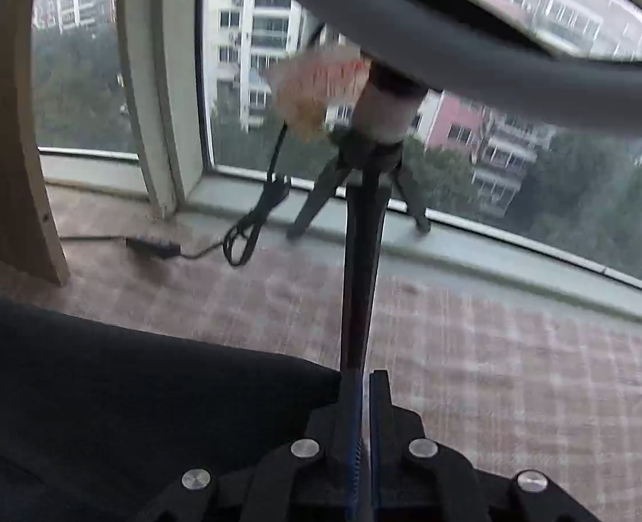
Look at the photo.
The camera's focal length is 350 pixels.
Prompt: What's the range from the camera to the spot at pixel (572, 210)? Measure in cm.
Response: 33.6cm.

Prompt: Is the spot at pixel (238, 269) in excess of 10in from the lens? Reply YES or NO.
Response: YES.

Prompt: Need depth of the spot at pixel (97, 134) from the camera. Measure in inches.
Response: 17.4in.

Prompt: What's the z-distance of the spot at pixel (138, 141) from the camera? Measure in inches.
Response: 11.5in.

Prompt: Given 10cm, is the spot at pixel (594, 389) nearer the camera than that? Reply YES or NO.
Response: NO.

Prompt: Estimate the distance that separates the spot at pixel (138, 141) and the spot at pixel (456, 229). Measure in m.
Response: 0.364m.

